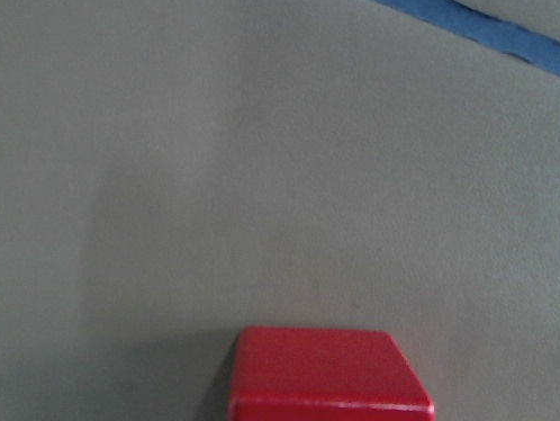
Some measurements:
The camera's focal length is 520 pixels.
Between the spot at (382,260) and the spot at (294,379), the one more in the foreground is the spot at (294,379).
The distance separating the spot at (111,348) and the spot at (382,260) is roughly 9.7 centimeters.
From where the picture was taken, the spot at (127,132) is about 17.1 centimeters away.
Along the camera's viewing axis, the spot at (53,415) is 18.2 centimeters out.
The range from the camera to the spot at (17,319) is 17.8 centimeters.
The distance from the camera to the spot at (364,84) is 16.9 centimeters.
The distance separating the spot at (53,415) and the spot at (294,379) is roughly 9.8 centimeters.
